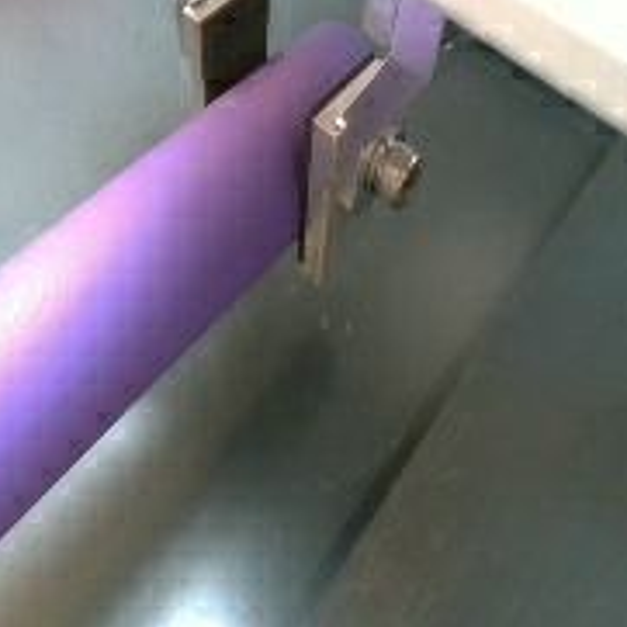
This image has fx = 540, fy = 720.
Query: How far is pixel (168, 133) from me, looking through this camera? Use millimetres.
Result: 206 millimetres
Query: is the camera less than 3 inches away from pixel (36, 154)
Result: no
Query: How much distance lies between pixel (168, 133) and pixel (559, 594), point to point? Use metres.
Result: 0.171 metres
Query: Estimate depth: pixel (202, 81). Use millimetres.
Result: 130 millimetres
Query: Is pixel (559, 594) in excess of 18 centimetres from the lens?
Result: no
